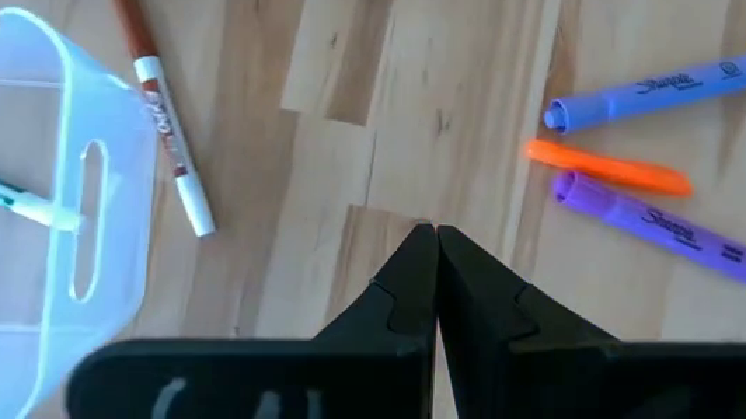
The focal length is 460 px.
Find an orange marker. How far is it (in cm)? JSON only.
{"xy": [610, 167], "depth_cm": 23.3}
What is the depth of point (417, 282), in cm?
7.5
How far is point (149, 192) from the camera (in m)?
0.22
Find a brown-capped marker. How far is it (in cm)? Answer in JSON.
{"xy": [160, 104], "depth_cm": 22.0}
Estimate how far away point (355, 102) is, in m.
0.23
